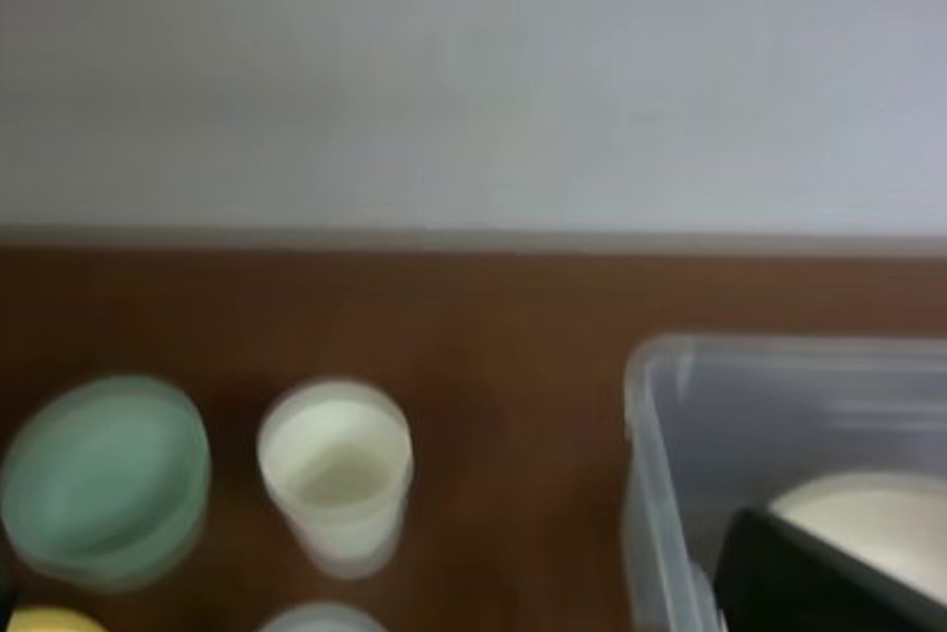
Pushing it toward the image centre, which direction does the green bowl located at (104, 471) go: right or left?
right

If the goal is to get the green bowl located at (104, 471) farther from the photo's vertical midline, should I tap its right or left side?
right

